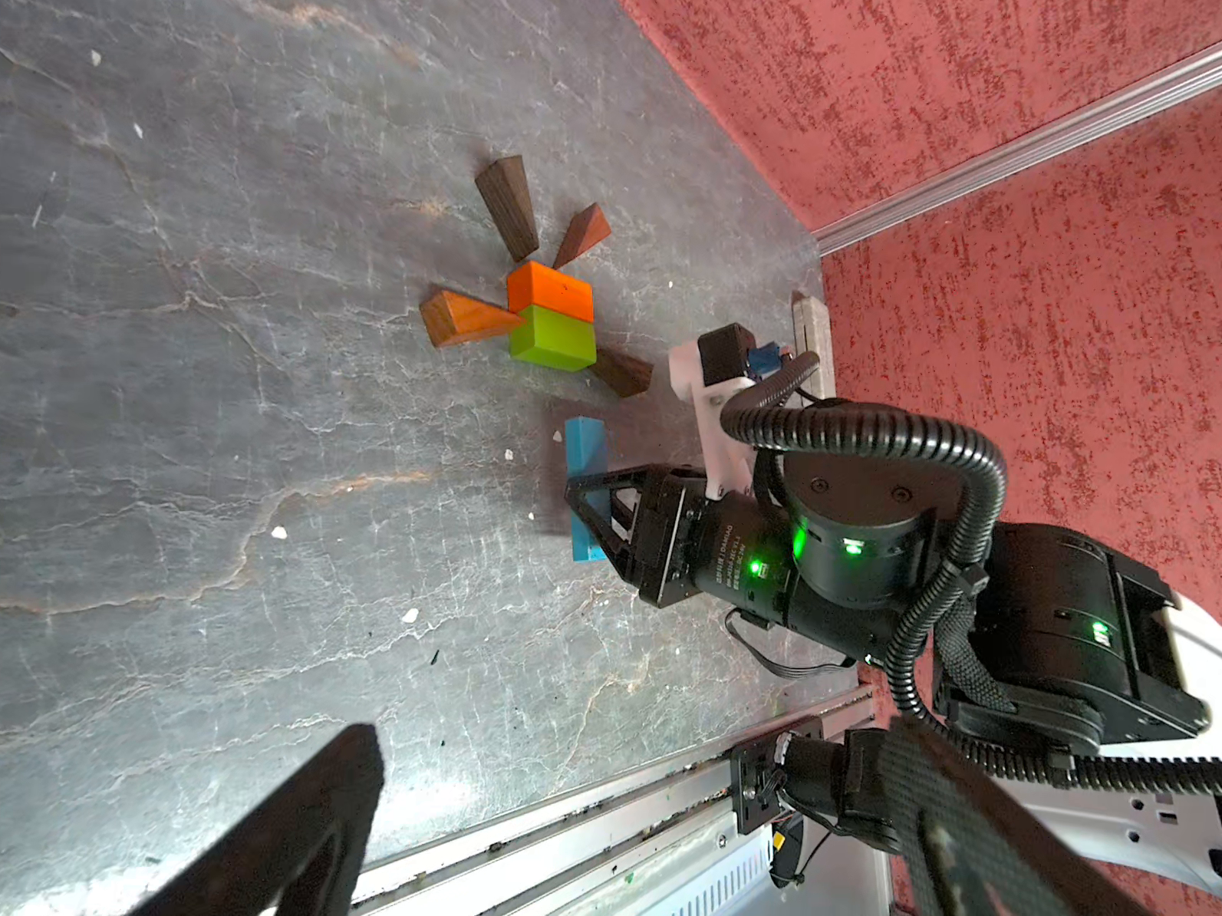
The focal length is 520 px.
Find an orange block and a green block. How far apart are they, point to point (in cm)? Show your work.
Orange block: at (539, 288), depth ≈ 36.9 cm
Green block: at (555, 342), depth ≈ 37.3 cm
Difference in the image plane ≈ 3.7 cm
Depth difference = 37.3 - 36.9 = 0.4 cm
Straight-line distance = √(difference in the image plane² + depth difference²) = √(3.7² + 0.4²) = 3.7 cm
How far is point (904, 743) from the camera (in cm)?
8.9
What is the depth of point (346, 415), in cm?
28.4
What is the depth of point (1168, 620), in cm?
21.8
